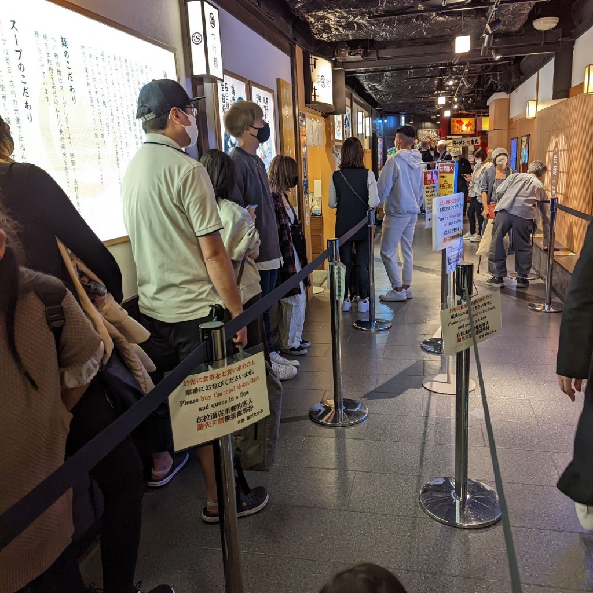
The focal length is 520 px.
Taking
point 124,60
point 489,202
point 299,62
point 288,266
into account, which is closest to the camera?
point 124,60

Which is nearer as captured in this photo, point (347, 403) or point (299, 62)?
point (347, 403)

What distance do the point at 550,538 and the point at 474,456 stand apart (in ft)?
2.00

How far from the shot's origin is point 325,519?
2174 mm

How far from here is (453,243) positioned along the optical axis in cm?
382

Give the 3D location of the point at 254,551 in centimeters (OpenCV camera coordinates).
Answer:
(-16, 99, 202)

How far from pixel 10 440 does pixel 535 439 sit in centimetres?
248

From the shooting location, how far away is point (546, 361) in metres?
3.79

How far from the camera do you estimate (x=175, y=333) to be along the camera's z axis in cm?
212

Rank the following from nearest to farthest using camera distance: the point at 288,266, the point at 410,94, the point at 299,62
the point at 288,266 < the point at 299,62 < the point at 410,94

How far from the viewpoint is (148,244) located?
2033mm

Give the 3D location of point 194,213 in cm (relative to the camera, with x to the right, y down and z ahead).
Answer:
(-38, -31, 195)

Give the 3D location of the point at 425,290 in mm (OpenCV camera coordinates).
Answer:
(1533, -72, 6117)

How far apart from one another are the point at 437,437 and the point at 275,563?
1205 millimetres

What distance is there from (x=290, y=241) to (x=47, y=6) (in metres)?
2.11

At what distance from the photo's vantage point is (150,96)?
2.01 metres

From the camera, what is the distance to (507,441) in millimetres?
2693

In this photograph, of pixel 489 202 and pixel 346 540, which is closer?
pixel 346 540

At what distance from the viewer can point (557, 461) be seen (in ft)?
8.16

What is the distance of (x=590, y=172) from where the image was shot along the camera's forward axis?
239 inches

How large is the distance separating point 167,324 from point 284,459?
1013 millimetres

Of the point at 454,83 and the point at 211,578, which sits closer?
the point at 211,578

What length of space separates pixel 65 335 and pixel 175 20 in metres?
2.51
